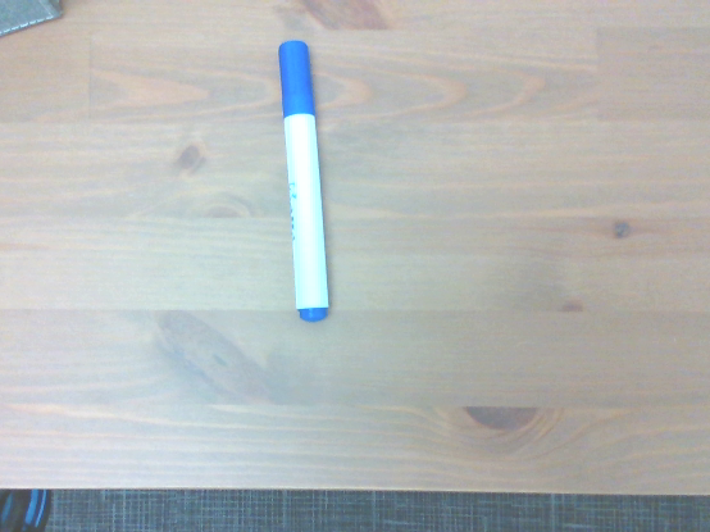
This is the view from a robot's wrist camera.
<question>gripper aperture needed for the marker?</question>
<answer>0.015 m</answer>
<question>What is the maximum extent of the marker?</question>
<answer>0.135 m</answer>
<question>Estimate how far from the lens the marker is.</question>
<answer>0.369 m</answer>
